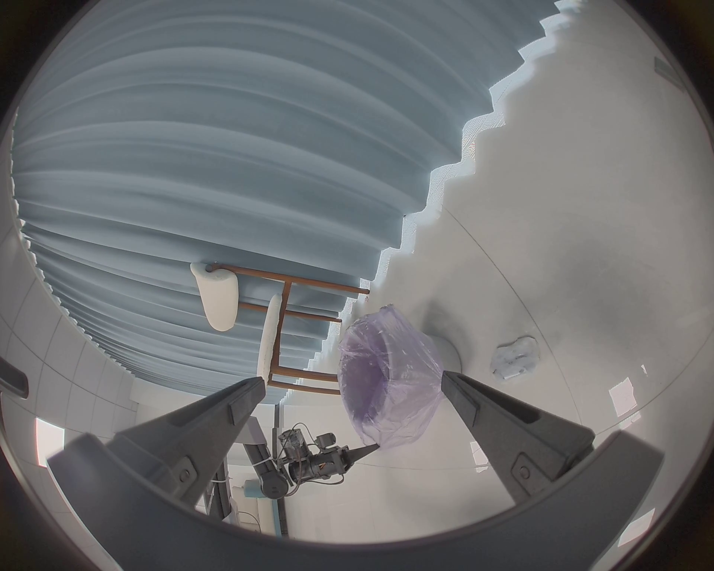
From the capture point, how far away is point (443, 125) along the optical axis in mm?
434

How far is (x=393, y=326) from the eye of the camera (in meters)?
0.341

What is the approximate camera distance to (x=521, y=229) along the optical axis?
1.070 ft

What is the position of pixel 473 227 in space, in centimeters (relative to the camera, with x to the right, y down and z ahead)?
(31.1, -15.3, 44.9)

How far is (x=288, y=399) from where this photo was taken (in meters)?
2.389

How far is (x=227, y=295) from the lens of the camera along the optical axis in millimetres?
761

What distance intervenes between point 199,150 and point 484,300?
0.912 metres

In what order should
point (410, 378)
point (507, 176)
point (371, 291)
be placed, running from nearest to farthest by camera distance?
point (410, 378) → point (507, 176) → point (371, 291)

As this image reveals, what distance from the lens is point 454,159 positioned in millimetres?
506

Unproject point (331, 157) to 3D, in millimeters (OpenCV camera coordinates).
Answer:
(-65, -345, 461)

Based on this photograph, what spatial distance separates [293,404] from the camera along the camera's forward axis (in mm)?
2073

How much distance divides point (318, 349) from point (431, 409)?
112.7cm

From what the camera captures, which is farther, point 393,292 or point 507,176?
point 393,292

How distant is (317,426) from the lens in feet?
4.213

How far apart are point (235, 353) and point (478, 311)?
1.511m

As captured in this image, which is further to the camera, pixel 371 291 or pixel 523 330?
pixel 371 291

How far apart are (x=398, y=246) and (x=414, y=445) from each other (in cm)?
68.1

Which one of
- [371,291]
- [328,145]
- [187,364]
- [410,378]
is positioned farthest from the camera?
[187,364]

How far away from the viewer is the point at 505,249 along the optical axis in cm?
36.0

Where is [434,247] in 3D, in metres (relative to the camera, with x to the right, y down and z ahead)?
(0.249, -0.121, 0.580)

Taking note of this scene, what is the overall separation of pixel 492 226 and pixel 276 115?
0.628 m

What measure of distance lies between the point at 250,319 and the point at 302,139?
93.3cm
